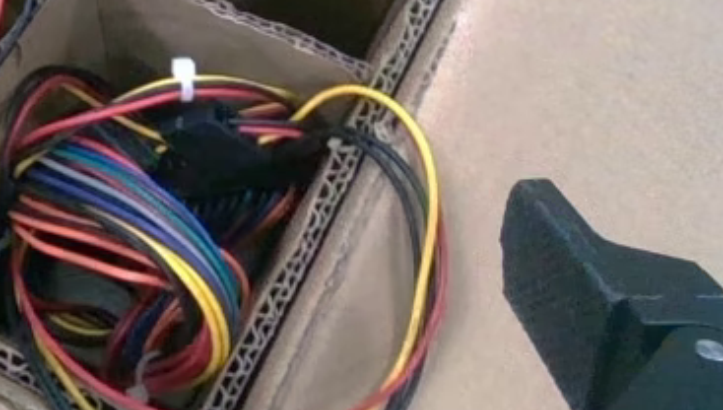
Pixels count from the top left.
| the surface at x=156, y=12 → the surface at x=406, y=144 length | 0.074 metres. |
| Euclidean distance the surface at x=71, y=28 to the surface at x=117, y=133 | 0.034 metres. |
| the surface at x=71, y=28 camera range | 0.212 metres. |
| 3D dist the surface at x=523, y=355 to the surface at x=168, y=22 | 0.119 metres. |
| the surface at x=156, y=12 depth (from camera) | 0.215 metres. |
